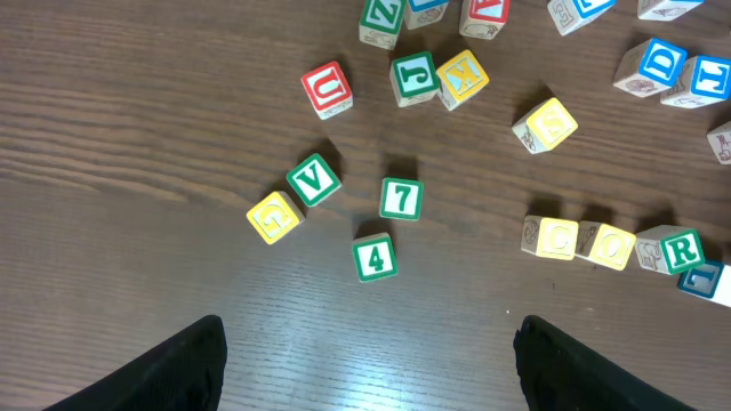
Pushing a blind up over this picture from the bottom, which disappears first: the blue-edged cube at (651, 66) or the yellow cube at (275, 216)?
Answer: the yellow cube
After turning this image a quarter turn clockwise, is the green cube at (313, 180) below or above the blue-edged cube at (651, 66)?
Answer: above
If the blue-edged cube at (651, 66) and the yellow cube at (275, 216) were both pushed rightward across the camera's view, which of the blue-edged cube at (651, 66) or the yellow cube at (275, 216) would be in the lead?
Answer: the blue-edged cube
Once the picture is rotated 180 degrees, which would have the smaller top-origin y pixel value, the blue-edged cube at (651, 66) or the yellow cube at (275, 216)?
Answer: the yellow cube
